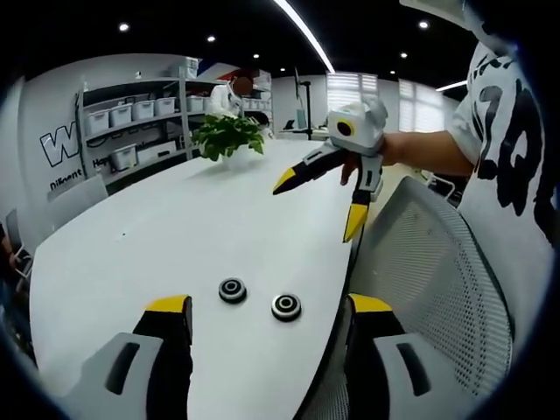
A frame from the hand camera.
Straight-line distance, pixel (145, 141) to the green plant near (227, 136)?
Around 2255 millimeters.
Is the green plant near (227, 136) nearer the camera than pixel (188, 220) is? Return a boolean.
false
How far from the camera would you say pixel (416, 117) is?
Looks like 3630 millimeters.
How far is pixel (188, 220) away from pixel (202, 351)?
Around 381 millimeters, point to point.
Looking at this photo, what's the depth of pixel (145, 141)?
2102 millimeters from the camera.
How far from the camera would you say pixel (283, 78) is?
4421 millimeters.
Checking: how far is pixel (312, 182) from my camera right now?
Depth: 715 millimeters.
